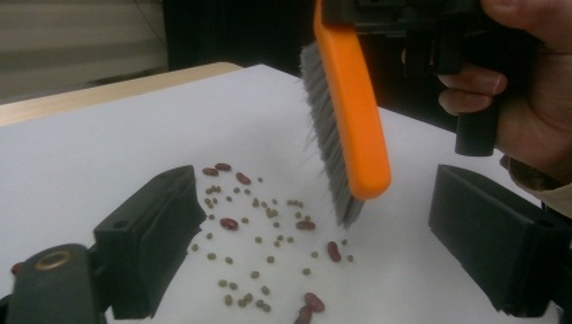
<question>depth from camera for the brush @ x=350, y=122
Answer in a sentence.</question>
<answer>The estimated depth of the brush @ x=350, y=122 from the camera is 15.1 cm.</answer>
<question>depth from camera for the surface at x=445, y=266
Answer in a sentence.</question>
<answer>The estimated depth of the surface at x=445, y=266 from the camera is 23.6 cm.</answer>
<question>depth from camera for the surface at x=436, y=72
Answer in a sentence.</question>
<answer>The estimated depth of the surface at x=436, y=72 from the camera is 17.2 cm.</answer>
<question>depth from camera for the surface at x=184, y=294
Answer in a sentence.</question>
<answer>The estimated depth of the surface at x=184, y=294 from the camera is 18.5 cm.</answer>
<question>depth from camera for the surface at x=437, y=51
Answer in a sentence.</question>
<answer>The estimated depth of the surface at x=437, y=51 from the camera is 16.8 cm.</answer>
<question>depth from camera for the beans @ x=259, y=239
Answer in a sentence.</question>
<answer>The estimated depth of the beans @ x=259, y=239 from the camera is 22.8 cm.</answer>
